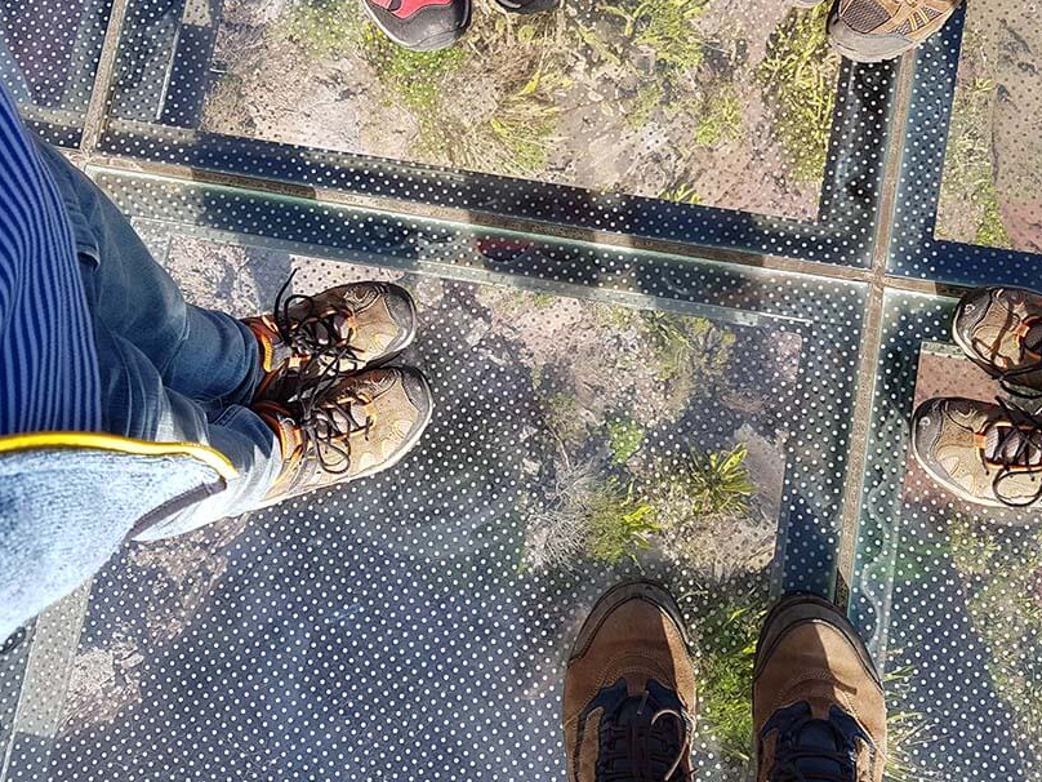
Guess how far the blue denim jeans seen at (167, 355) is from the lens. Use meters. About 0.729 m.
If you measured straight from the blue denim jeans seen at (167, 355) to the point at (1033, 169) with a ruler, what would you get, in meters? About 0.752 m.
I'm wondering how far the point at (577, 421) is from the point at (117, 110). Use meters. About 0.510 m.
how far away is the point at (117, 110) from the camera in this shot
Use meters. About 0.962 m.
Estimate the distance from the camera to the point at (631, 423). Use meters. About 0.934 m.
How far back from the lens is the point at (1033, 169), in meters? About 0.952 m.
